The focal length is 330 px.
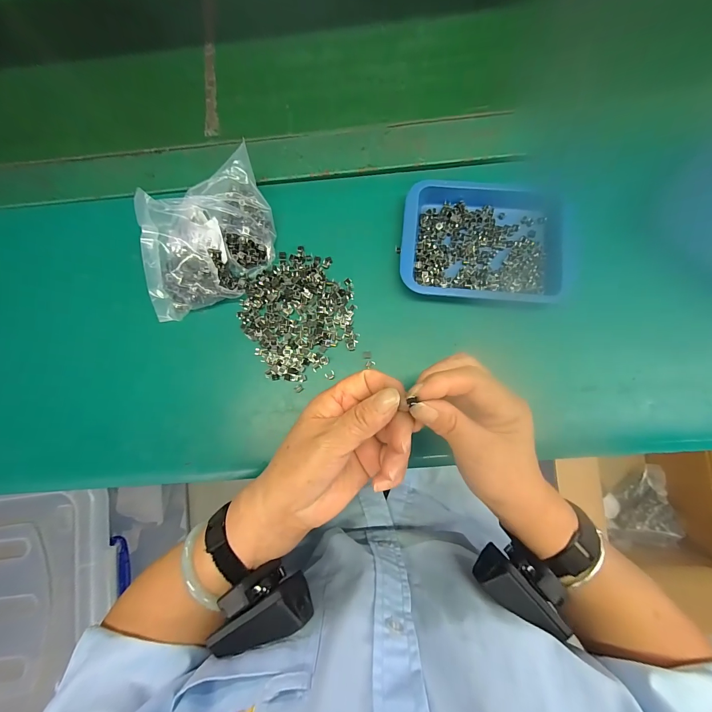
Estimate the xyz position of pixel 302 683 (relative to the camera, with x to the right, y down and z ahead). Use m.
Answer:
(-0.031, 0.186, 0.189)

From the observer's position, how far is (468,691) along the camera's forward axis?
0.19 m

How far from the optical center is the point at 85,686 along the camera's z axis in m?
0.20

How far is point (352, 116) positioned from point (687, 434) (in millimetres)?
456

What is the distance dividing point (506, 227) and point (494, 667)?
1.150 feet

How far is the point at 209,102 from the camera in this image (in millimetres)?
389

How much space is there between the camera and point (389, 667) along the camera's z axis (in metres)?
0.19

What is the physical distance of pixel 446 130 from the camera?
14.01 inches

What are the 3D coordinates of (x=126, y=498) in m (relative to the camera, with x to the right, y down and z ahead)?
(-0.576, 0.359, 0.835)

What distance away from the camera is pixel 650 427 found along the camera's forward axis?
298mm

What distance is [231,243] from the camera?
327 millimetres

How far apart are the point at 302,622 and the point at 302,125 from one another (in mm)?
464

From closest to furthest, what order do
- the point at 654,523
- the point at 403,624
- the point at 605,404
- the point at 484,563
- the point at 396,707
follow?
1. the point at 396,707
2. the point at 403,624
3. the point at 484,563
4. the point at 605,404
5. the point at 654,523

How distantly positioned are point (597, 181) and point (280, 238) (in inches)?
12.60

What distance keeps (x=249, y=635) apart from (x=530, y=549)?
0.20 metres

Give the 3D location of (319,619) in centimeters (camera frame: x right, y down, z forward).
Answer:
(-2.5, 18.3, 23.0)

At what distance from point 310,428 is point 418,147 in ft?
1.04

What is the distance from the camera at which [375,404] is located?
0.22 meters

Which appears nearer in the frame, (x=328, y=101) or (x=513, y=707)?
(x=513, y=707)

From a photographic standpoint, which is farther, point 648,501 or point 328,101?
point 648,501

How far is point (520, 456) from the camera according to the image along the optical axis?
0.22m

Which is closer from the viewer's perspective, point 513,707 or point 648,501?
point 513,707

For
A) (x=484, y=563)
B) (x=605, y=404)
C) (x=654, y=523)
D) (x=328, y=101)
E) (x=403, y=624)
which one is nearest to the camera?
(x=403, y=624)
